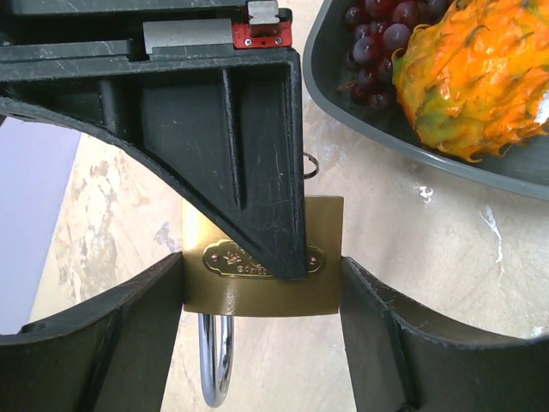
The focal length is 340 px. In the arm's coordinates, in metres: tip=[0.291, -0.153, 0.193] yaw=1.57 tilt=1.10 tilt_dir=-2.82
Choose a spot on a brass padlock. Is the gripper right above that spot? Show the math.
Brass padlock: pixel (249, 300)
Where the gripper would land: (261, 263)
Error right in the image ≈ 0.000 m
Error up in the image ≈ -0.015 m
Image right, in the arm's axes = (cos(yaw), sin(yaw)) = (cos(1.57), sin(1.57)) = (0.001, 1.000)
Image up, in the arm's axes = (-sin(yaw), cos(yaw)) = (-1.000, 0.001)
Move = error right × image right + error up × image up = 0.000 × (0.001, 1.000) + (-0.015) × (-1.000, 0.001) = (0.015, 0.000) m
Target = tip + move = (0.291, -0.153) + (0.015, 0.000) = (0.306, -0.153) m
Length of the move = √(0.015² + 0.000²) = 0.015 m
Lined up (within 0.02 m)? 0.015 < 0.02, so yes
